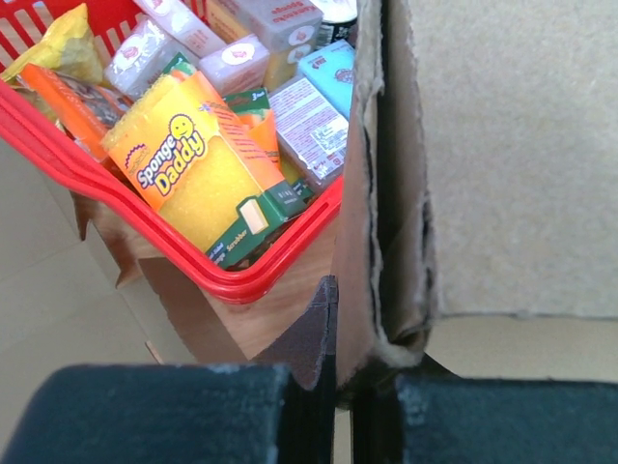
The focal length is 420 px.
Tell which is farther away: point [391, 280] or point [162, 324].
Point [162, 324] is the farther one.
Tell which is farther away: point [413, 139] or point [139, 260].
Point [139, 260] is the farther one.
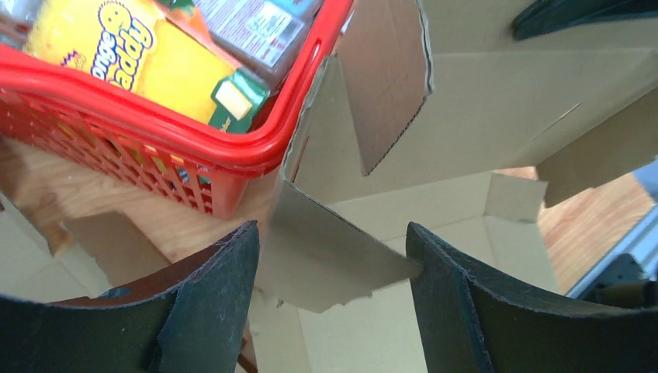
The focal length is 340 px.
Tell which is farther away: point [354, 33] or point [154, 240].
Point [154, 240] is the farther one.
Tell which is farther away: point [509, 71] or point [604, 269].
Point [604, 269] is the farther one.
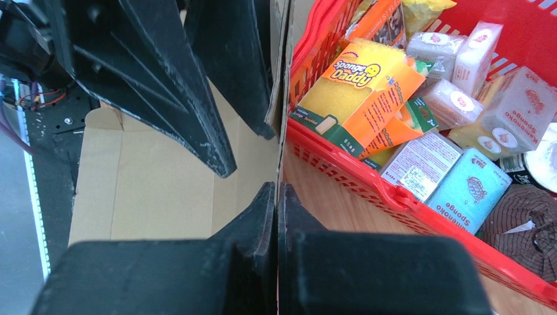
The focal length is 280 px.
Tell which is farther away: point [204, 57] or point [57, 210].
Point [57, 210] is the farther one.
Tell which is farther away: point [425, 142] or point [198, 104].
Point [425, 142] is the farther one.
